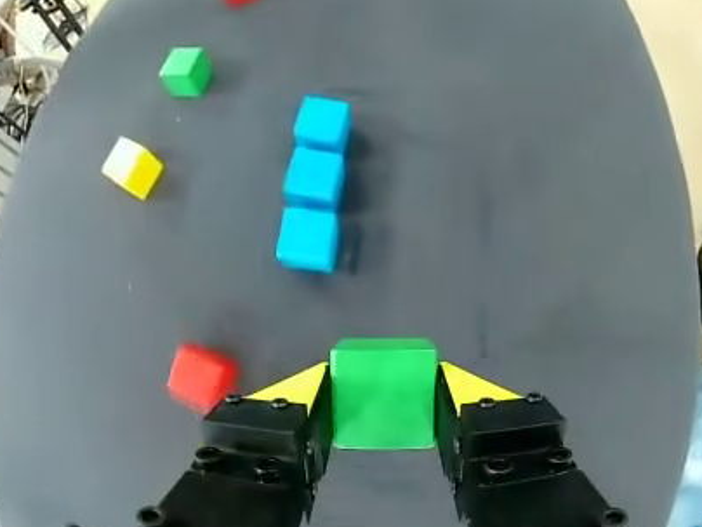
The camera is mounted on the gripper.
Input: If you measured from the camera, would the surface at column 311, row 423 or the green cube located at column 383, row 406 be closer?
Output: surface at column 311, row 423
Input: The surface at column 624, row 287 and the surface at column 379, row 70: which of them is farther from the lens?
Output: surface at column 379, row 70
Input: Depth of the surface at column 497, row 254 from the viewer, in metres? Leave out the unit.
Output: 0.228
Input: what depth is the surface at column 642, row 235 at
Report lengths in metres. Leave out the unit.
Output: 0.225
Input: Give me the depth of the surface at column 158, row 155. Report lengths in metres. Leave out the unit.
Output: 0.252
Input: How far off is the surface at column 174, row 418 from whoever took this picture, in metres? Leave out the unit.
Output: 0.213
